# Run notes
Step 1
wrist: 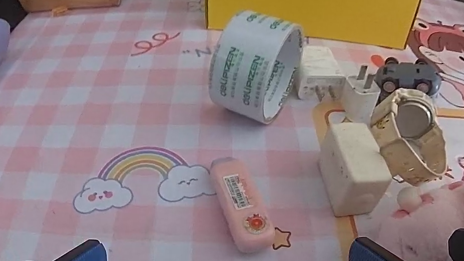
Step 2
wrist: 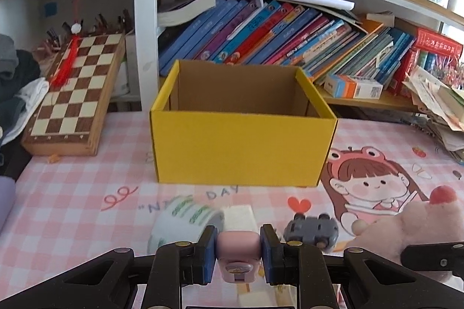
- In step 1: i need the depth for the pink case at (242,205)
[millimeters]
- Estimated at 229 mm.
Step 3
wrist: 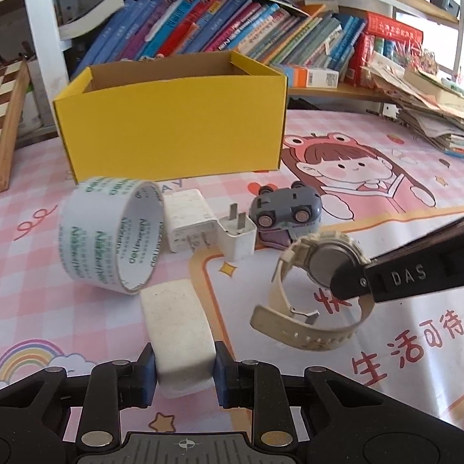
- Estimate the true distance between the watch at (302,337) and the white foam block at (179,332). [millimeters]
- About 73 mm apart.
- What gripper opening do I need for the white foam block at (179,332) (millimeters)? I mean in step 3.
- I'd put it at 28 mm.
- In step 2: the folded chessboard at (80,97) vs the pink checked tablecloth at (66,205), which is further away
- The folded chessboard is deeper.
